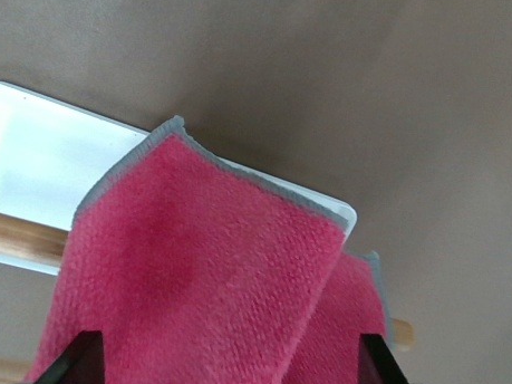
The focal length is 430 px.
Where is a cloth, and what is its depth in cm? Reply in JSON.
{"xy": [230, 306], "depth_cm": 14.6}
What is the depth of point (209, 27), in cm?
24.6
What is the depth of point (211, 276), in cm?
15.5
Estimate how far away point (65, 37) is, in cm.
23.3
